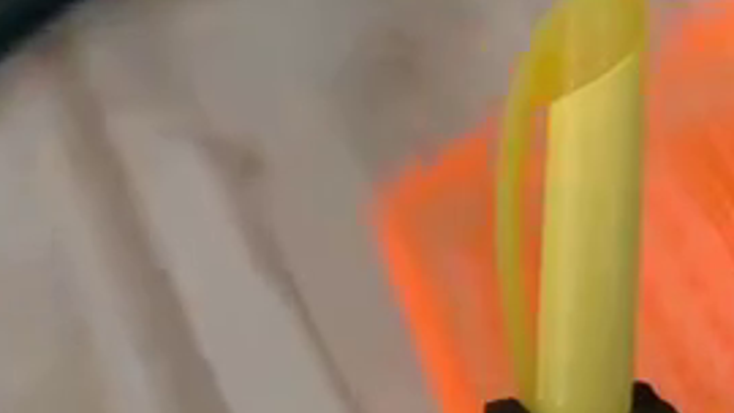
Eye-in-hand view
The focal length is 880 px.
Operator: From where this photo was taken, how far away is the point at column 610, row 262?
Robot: 9.2 cm or so.
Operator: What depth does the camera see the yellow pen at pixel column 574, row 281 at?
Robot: It's about 9.2 cm away.
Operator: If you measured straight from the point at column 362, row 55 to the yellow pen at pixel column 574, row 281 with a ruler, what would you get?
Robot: Best guess: 31.3 cm.
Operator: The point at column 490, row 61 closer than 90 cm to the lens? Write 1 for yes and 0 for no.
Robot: 1
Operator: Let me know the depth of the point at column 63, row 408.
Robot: The camera is 37.8 cm from the point at column 63, row 408.
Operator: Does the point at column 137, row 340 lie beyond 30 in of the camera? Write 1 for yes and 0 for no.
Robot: 0
